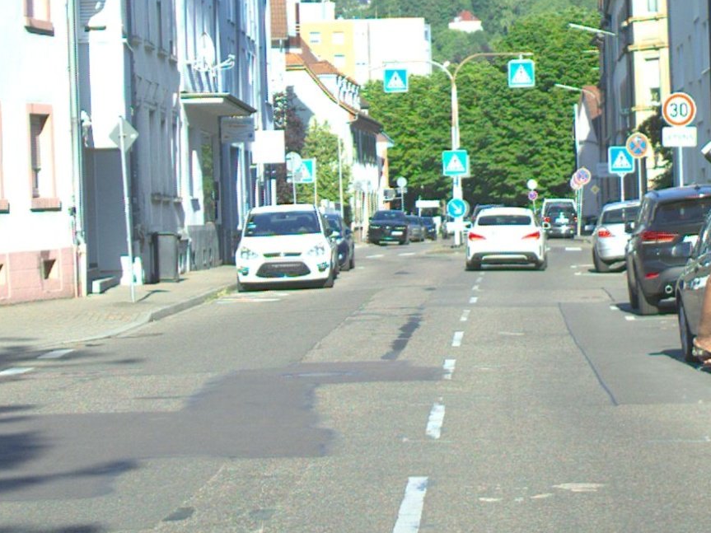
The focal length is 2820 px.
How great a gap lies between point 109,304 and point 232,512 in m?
29.3

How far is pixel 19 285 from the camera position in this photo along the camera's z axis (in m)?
44.2

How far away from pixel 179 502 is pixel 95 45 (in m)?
34.5

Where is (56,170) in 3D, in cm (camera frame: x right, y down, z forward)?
(-494, -158, 4646)

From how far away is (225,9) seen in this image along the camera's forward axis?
70.6 meters

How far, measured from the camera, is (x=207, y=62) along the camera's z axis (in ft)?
217

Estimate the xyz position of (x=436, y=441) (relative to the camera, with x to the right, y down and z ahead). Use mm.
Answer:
(521, 1122, 18248)

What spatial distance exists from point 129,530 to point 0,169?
30.9 m

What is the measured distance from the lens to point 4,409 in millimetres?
22660

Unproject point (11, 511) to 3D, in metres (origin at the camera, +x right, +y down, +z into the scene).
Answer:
(-1.79, 1.26, 14.62)

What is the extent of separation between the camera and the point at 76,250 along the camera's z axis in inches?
1845

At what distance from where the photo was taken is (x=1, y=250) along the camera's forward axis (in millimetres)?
43514

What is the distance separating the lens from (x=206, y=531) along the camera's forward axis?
1328 centimetres

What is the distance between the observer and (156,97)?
52.5 m

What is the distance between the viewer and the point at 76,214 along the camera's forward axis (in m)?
47.2
